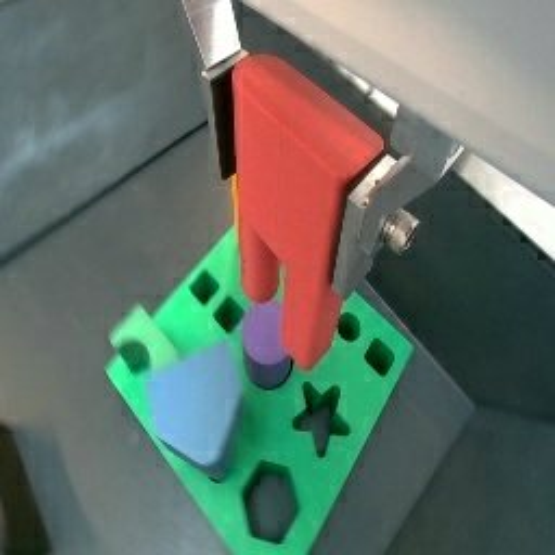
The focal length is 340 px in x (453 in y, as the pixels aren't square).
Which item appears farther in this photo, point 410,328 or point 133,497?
point 410,328

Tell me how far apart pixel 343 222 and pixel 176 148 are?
48.1 centimetres

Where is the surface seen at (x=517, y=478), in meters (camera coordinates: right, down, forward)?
(0.226, 0.138, 0.308)

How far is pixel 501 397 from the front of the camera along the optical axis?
361mm

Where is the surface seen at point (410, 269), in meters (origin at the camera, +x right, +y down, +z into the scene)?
(0.166, -0.007, 0.401)

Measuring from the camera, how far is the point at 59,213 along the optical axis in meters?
0.469

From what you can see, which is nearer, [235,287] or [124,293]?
[235,287]

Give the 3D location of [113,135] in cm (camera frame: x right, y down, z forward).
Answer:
(-23.3, -15.7, 49.7)

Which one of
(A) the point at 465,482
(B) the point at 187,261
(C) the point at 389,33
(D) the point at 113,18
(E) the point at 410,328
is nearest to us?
(C) the point at 389,33

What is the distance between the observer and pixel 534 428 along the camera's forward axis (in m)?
0.334

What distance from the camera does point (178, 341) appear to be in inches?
14.07

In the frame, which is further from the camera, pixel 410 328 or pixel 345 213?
pixel 410 328

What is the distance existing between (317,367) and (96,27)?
1.538ft

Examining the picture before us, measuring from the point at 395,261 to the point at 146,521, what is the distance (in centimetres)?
34.9

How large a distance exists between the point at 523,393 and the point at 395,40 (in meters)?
0.381

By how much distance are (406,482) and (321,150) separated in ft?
1.101

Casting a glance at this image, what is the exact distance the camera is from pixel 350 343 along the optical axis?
361 millimetres

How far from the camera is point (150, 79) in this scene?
51.6 centimetres

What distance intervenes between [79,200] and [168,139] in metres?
0.148

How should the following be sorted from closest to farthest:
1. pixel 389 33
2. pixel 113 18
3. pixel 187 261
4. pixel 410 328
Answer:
pixel 389 33 < pixel 410 328 < pixel 187 261 < pixel 113 18

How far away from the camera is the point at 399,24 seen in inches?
2.62

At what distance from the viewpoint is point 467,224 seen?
0.337m

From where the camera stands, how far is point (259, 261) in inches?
7.07
